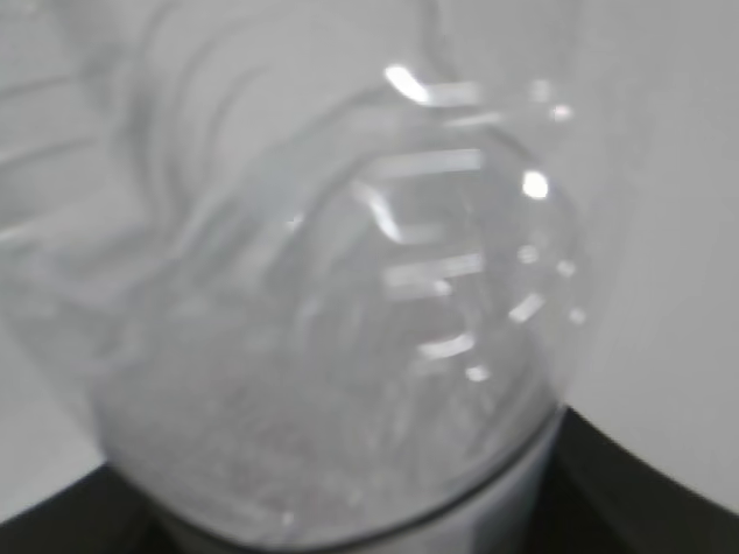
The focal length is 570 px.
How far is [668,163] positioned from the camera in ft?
1.017

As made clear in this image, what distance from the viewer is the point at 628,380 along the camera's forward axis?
0.926ft

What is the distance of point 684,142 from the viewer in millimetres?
312

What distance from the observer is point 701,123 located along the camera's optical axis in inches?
12.38

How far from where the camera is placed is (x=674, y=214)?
302 mm

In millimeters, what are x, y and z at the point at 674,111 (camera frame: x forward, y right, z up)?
(319, 170, 93)

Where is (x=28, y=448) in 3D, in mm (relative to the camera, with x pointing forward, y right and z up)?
(258, -151, -76)

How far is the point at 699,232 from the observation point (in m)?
0.299

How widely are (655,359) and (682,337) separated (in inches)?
0.70

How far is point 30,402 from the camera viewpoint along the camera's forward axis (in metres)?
0.260

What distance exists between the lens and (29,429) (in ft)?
0.851

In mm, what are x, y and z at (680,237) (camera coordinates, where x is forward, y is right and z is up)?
(299, 162, 21)

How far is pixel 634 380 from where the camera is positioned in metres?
0.282
